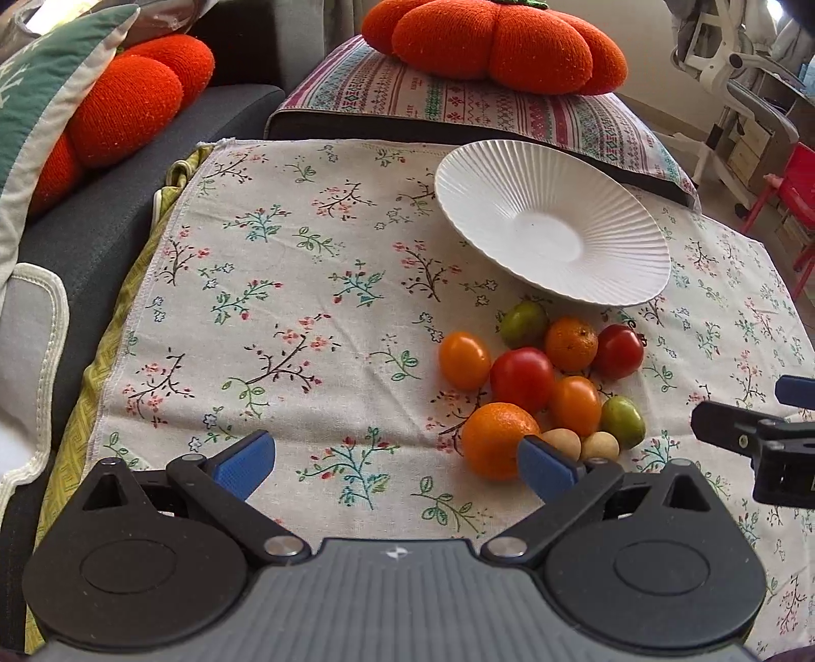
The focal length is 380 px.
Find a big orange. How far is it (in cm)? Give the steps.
Pixel: (496, 437)
Opposite edges: (478, 475), (514, 404)
Size in pixels = √((514 − 478)² + (475 − 404)²) = 80 px
True size ≈ 4.2 cm
Depth = focal length × true size / size in pixels = 380 × 4.2 / 80 = 19.9 cm
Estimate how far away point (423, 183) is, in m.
0.341
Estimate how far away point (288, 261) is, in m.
0.282
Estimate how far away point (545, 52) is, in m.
0.286
